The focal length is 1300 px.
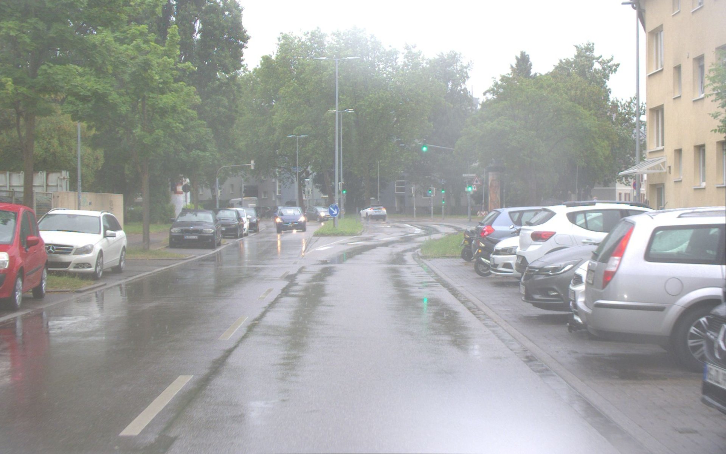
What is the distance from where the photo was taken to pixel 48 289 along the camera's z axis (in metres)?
21.7

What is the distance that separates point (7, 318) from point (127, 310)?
11255mm

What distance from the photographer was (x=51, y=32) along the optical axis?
23.7m

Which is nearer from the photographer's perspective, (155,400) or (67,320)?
(155,400)

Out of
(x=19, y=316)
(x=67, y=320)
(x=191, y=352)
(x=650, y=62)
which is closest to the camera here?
(x=191, y=352)

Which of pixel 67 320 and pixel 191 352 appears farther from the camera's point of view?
pixel 67 320

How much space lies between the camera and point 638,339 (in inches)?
464

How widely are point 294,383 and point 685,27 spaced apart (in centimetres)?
3296

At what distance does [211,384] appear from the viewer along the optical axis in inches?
431

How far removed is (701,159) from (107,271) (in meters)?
20.3

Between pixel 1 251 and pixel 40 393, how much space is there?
28.9 ft

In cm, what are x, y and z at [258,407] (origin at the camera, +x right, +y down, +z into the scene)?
(-76, 137, 966)

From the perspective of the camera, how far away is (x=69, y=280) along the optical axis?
80.4ft

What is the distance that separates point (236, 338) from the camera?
14.5 meters

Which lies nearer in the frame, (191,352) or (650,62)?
(191,352)

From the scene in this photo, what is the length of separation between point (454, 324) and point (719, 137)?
23.1 meters

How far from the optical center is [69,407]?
977cm

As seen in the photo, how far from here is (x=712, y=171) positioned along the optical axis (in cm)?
3895

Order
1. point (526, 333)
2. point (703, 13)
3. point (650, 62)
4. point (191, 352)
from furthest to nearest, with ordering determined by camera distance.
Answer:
point (650, 62)
point (703, 13)
point (526, 333)
point (191, 352)

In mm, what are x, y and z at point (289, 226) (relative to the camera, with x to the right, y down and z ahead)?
(-4100, 216, 74728)

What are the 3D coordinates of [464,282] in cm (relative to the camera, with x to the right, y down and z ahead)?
(201, 116, 2522)

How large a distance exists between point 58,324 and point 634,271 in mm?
12652

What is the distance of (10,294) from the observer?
18.8 metres
